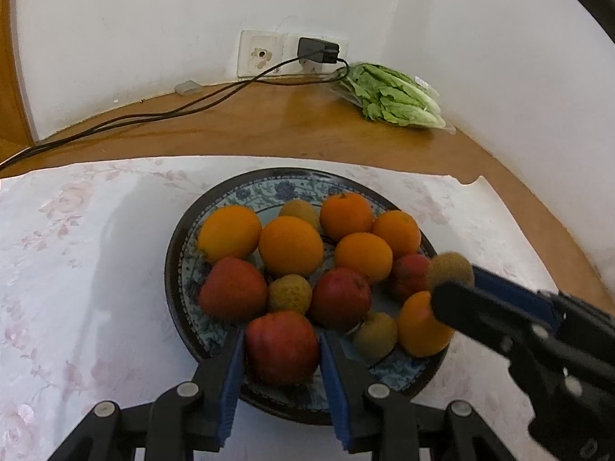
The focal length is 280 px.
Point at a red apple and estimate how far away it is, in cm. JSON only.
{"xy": [282, 347], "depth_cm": 10.8}
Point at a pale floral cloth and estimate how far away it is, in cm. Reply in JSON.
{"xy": [40, 273], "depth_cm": 13.6}
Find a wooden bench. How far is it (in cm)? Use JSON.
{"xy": [246, 136], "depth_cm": 28.3}
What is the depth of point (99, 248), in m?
0.16
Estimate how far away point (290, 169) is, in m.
0.21
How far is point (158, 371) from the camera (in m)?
0.12
